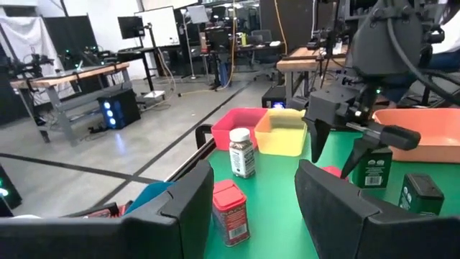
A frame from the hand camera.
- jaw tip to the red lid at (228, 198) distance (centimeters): 26.2
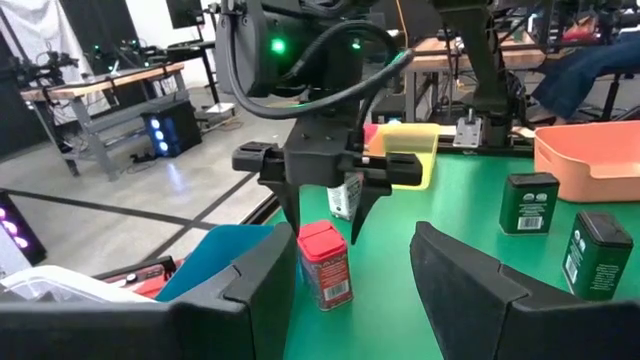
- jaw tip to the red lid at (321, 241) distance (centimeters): 25.7
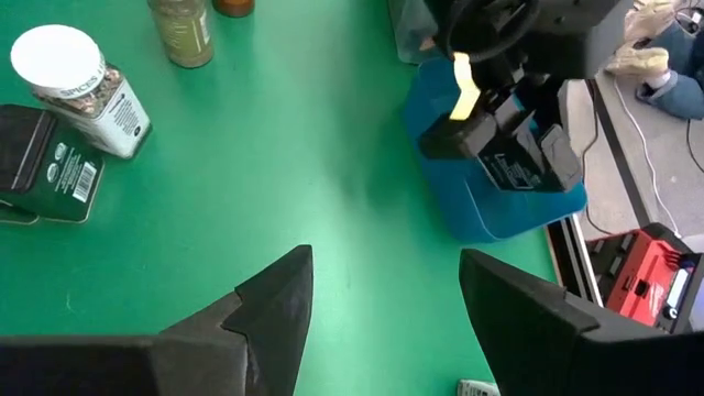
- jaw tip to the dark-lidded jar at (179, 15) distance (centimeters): 29.2
